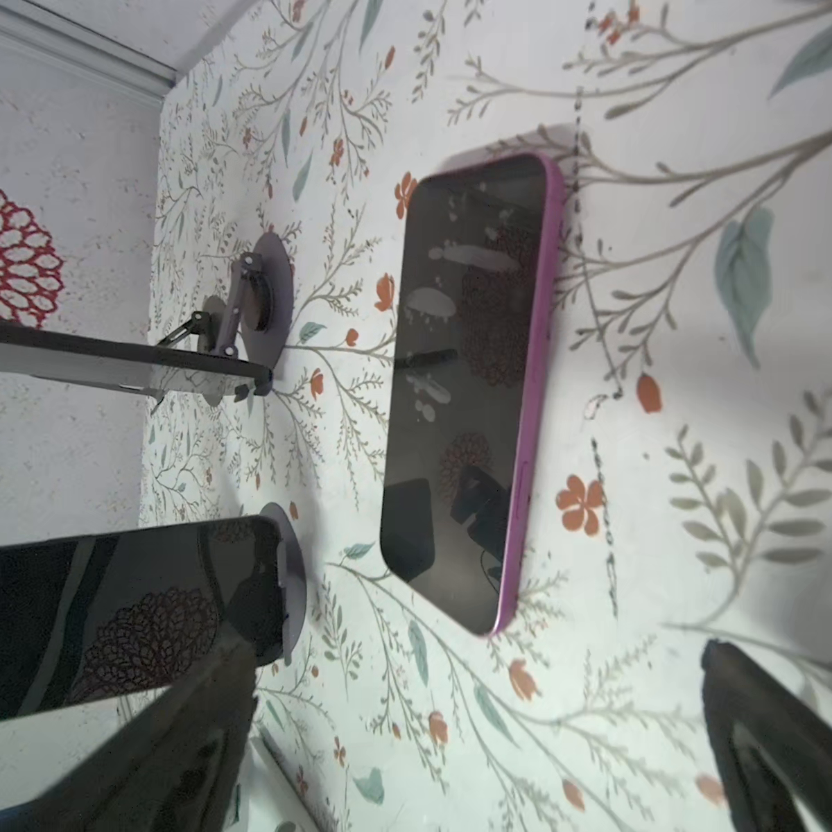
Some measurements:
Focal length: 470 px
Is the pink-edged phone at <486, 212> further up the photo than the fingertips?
Yes
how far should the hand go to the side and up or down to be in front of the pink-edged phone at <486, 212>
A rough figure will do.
Right: 0 inches / up: 3 inches
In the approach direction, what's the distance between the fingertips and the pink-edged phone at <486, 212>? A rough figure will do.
4 inches
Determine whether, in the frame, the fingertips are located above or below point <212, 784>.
Above
